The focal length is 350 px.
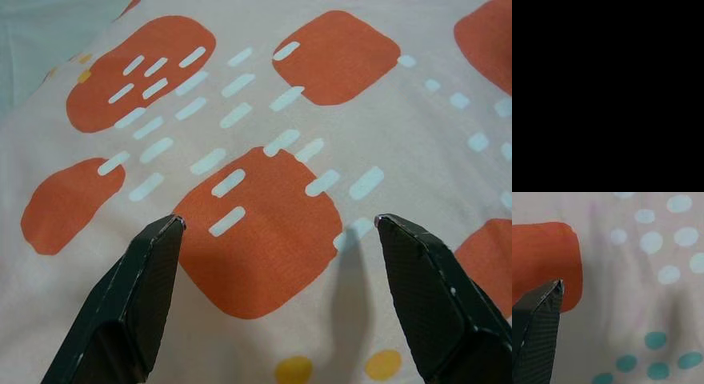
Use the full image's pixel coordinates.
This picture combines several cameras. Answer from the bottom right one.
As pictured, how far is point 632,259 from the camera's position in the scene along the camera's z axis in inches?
8.17

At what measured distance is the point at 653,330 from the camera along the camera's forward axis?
0.214 m

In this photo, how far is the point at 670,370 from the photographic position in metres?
0.227

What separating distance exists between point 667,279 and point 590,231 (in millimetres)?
55

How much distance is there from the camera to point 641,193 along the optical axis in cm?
21.2

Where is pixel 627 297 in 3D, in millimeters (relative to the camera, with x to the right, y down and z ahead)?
(12, 5, 209)

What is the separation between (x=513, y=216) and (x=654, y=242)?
0.283 ft

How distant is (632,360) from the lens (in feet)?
0.722

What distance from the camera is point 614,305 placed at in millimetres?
209

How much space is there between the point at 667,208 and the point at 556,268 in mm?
77

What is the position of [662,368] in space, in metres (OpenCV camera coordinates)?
(0.035, 0.050, 0.225)

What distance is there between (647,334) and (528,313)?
0.450 feet

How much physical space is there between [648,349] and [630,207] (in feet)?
0.289

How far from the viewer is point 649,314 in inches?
8.32

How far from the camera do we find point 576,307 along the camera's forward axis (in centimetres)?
20.7

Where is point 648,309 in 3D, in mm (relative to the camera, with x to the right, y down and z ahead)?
(25, 12, 211)

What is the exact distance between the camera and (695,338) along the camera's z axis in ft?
0.716

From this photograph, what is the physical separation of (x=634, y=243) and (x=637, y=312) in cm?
4.2
